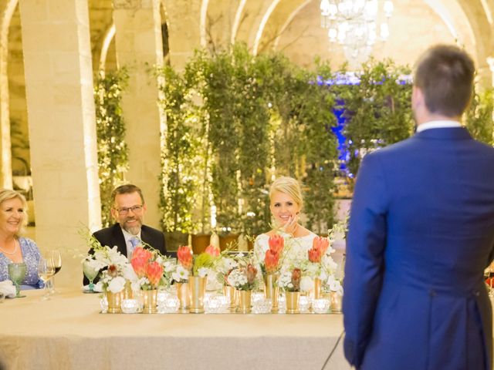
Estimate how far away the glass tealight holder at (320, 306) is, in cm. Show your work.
Opposite edges: (311, 305), (330, 305)
Real span ≈ 9.2 cm
Apparent span = 330 - 311 = 19 px
Focal length ≈ 780 px
Distance from the camera = focal length · real span / apparent span = 780 · 9.2 / 19 = 377.7 cm
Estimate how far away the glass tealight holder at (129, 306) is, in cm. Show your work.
Opposite edges: (121, 306), (139, 306)
Real span ≈ 9.0 cm
Apparent span = 139 - 121 = 18 px
Distance from the camera = focal length · real span / apparent span = 780 · 9.0 / 18 = 390.0 cm
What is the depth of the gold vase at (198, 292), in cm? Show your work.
Opposite edges: (197, 276), (197, 313)
Real span ≈ 18.3 cm
Apparent span = 313 - 276 = 37 px
Distance from the camera = focal length · real span / apparent span = 780 · 18.3 / 37 = 385.8 cm
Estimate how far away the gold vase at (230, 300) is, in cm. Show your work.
Opposite edges: (229, 285), (232, 312)
Real span ≈ 13.2 cm
Apparent span = √((232 - 229)² + (312 - 285)²) = 27 px
Distance from the camera = focal length · real span / apparent span = 780 · 13.2 / 27 = 381.3 cm
